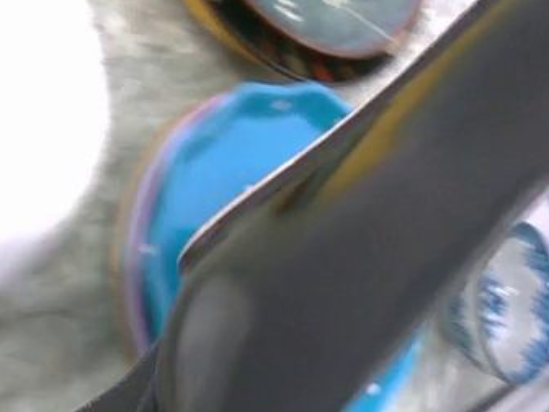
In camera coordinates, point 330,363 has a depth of 0.099 metres.
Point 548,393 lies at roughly 0.594 metres from the camera.
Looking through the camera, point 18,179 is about 0.282 metres away.
